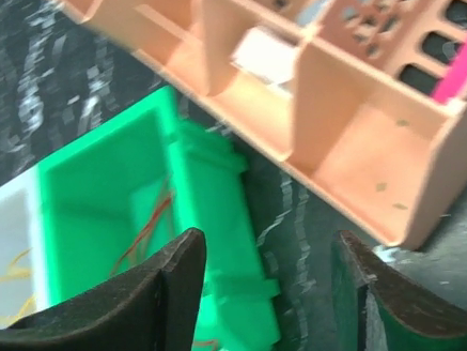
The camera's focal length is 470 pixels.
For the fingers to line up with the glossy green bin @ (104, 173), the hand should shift 12.4 cm left.
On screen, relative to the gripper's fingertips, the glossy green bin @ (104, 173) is higher.
